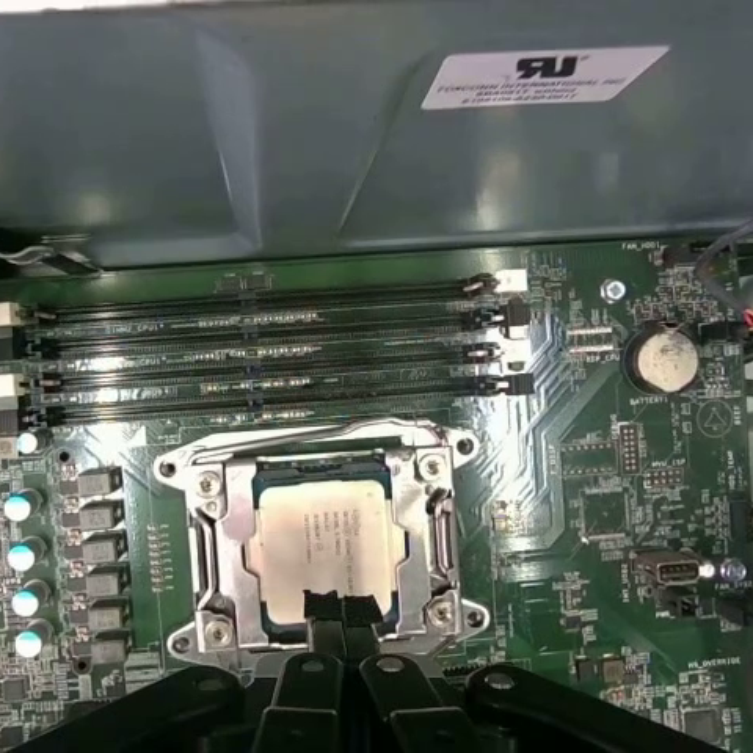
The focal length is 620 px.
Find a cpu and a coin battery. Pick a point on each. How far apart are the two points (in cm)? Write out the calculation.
Cpu: at (320, 531), depth ≈ 19.2 cm
Coin battery: at (664, 356), depth ≈ 19.8 cm
Difference across the image ≈ 12.3 cm
Depth difference = 19.8 - 19.2 = 0.6 cm
Straight-line distance = sqrt(difference across the image^2 + depth difference^2) = sqrt(12.3^2 + 0.6^2) = 12.3 cm
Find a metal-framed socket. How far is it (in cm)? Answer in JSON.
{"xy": [214, 543], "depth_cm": 19.3}
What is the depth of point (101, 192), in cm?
13.3
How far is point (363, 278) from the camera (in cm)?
19.8
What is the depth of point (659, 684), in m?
0.21
